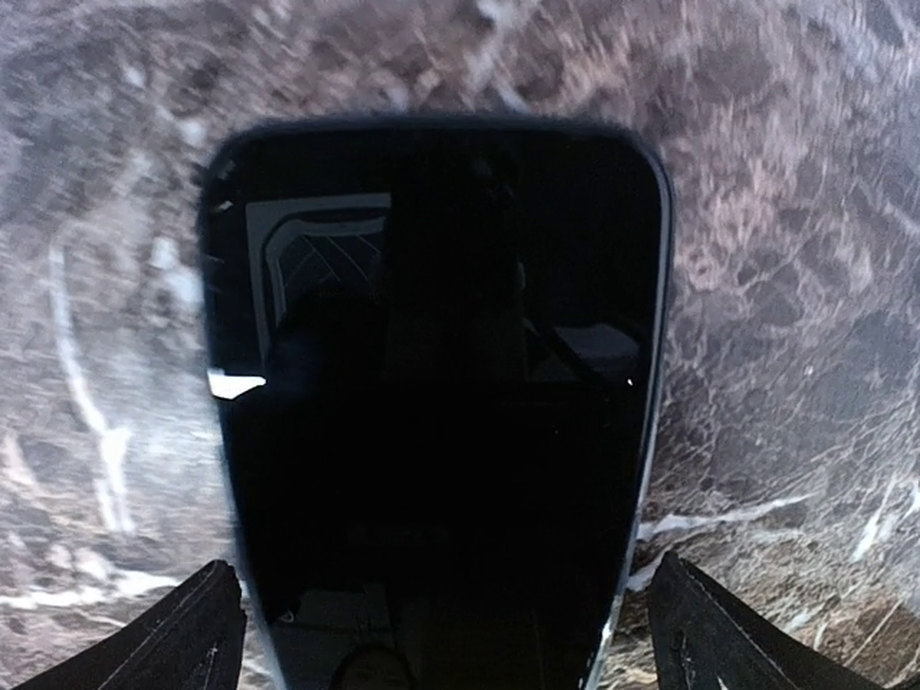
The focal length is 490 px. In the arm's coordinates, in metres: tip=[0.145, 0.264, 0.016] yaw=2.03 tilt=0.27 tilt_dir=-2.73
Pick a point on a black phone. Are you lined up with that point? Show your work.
Black phone: pixel (439, 390)
Spot straight below the gripper: (448, 587)
Gap right in the image ~ -0.002 m
Gap up in the image ~ 0.044 m
Image right, in the arm's axes = (cos(yaw), sin(yaw)) = (cos(2.03), sin(2.03)) = (-0.443, 0.896)
Image up, in the arm's axes = (-sin(yaw), cos(yaw)) = (-0.896, -0.443)
Move = gap right * image right + gap up * image up = -0.002 * (-0.443, 0.896) + 0.044 * (-0.896, -0.443) = (-0.039, -0.021) m
Target = tip + move = (0.145, 0.264) + (-0.039, -0.021) = (0.106, 0.243) m
Length of the move = sqrt((-0.039)**2 + (-0.021)**2) = 0.044 m
Lined up (within 0.02 m)? 0.044 >= 0.02, so no
